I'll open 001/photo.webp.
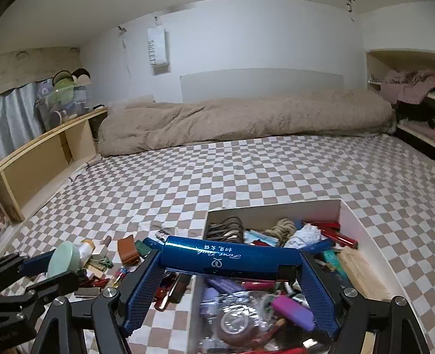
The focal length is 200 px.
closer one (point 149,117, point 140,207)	point 140,207
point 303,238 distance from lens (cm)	27.9
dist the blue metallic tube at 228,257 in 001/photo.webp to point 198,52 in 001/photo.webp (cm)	135.7
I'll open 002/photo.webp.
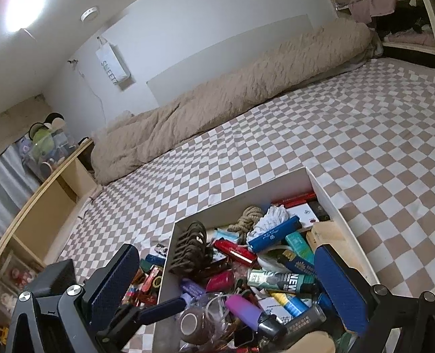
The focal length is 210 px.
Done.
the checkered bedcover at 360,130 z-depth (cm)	47.0
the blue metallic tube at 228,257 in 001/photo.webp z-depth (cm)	9.8
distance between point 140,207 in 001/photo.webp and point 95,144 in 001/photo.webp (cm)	82.5
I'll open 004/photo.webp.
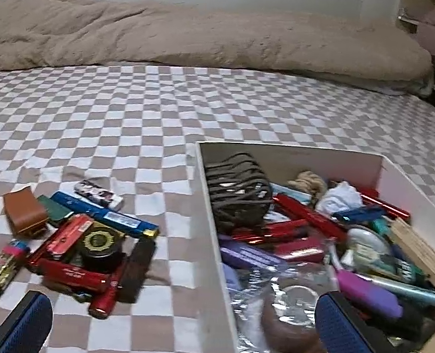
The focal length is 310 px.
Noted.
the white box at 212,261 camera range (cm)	20.4
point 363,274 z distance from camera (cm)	22.8
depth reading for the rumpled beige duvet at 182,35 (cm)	97.7
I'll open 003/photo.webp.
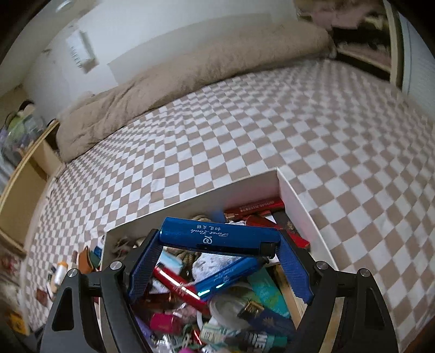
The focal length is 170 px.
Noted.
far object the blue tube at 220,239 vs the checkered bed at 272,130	checkered bed
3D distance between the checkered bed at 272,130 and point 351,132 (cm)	22.1
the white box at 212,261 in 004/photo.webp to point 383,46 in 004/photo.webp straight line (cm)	126.4
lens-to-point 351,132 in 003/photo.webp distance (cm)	31.1
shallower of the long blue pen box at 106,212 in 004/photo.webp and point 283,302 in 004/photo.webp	point 283,302 in 004/photo.webp
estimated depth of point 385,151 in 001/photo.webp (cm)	71.1
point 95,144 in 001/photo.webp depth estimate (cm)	112.0
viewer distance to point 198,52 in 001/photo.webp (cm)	112.2
